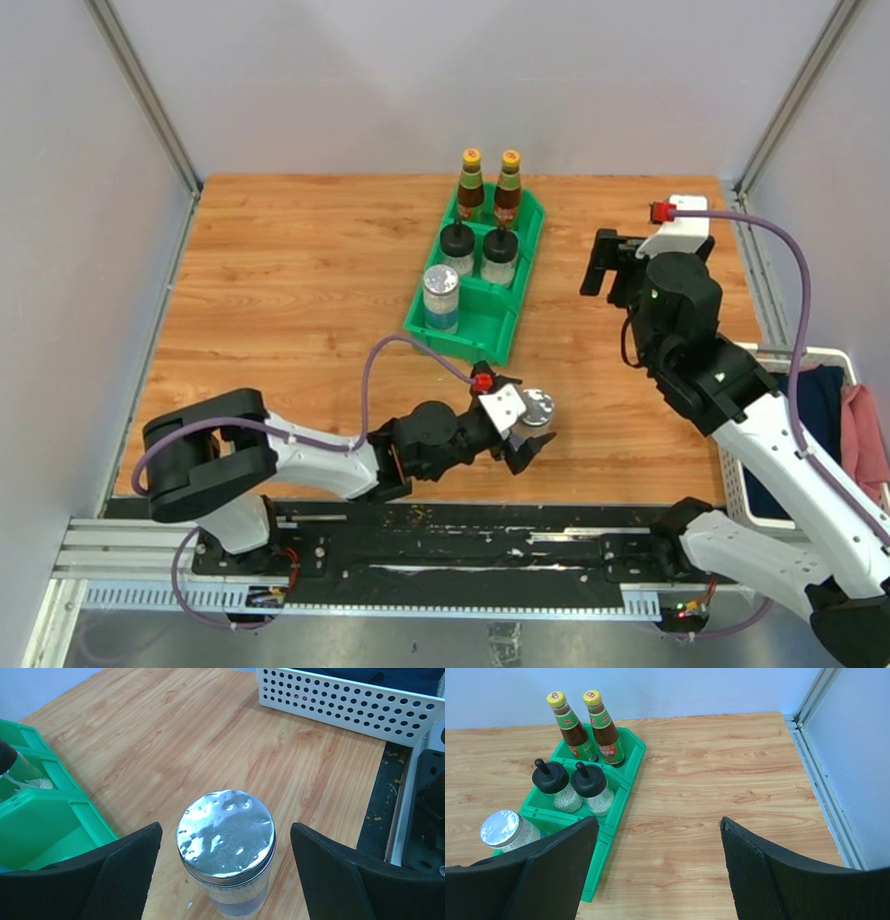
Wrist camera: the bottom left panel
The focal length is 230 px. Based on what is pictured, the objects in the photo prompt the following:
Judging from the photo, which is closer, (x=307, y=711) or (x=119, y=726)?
(x=307, y=711)

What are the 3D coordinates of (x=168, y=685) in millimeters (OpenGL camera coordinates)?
(-137, 262, -529)

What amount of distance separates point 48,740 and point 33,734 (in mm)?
46

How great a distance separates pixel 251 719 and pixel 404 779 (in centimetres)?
26.2

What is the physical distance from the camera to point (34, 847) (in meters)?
0.288

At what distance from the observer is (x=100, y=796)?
351 mm

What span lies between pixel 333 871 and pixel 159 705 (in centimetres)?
49.0

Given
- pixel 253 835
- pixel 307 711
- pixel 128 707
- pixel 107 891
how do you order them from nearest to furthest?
pixel 107 891
pixel 253 835
pixel 307 711
pixel 128 707

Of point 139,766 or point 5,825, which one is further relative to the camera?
point 139,766

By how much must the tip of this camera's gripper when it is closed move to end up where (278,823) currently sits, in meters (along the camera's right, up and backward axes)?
(0.068, -0.017, -0.144)

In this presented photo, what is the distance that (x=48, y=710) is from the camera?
516 millimetres

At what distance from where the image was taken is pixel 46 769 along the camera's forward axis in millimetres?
335

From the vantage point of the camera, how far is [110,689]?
0.548 meters

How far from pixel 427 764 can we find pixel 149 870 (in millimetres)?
383

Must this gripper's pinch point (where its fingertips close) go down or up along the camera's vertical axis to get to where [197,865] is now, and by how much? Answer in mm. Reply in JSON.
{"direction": "down", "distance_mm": 18}

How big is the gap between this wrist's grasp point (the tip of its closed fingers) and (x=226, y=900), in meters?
0.052

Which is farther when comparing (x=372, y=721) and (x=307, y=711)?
(x=307, y=711)

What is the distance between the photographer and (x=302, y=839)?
12.8cm

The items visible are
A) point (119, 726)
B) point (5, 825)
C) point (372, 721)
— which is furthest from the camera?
point (119, 726)

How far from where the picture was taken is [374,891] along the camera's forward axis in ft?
0.224

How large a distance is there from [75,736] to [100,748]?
0.080 meters

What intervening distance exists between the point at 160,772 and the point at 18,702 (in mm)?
410

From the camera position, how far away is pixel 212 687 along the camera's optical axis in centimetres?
50.4

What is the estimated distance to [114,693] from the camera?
0.534 metres

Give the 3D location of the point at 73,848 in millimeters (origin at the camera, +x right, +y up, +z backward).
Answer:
(-204, -70, -300)

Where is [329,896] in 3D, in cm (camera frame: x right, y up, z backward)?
(4.4, -4.3, -9.7)

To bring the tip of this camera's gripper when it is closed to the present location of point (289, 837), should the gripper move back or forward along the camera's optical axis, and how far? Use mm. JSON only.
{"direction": "forward", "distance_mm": 131}
